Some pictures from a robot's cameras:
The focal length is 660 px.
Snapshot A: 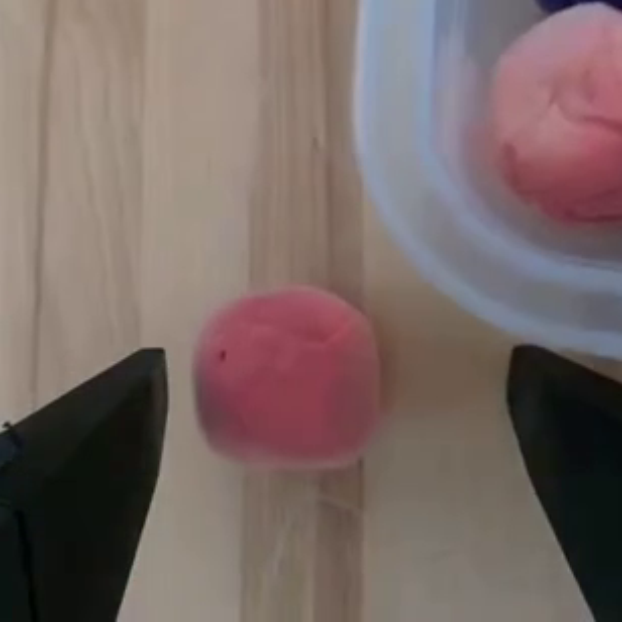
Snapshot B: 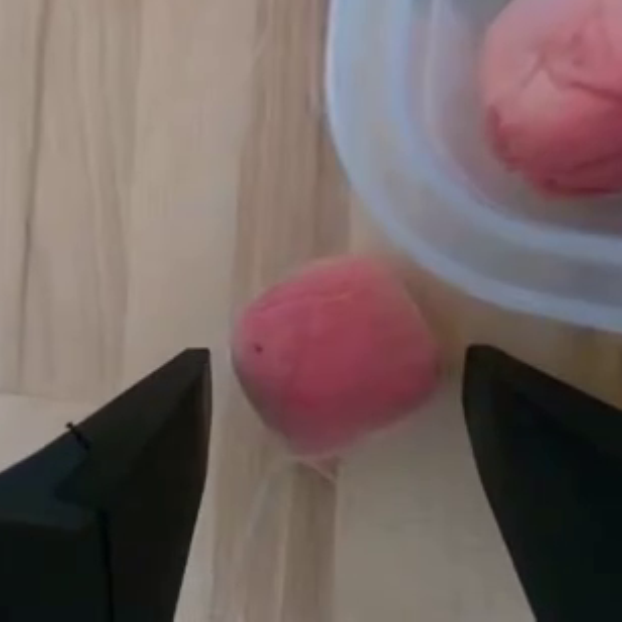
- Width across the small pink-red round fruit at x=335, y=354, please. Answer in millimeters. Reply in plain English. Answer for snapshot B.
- The small pink-red round fruit at x=335, y=354: about 32 millimetres.
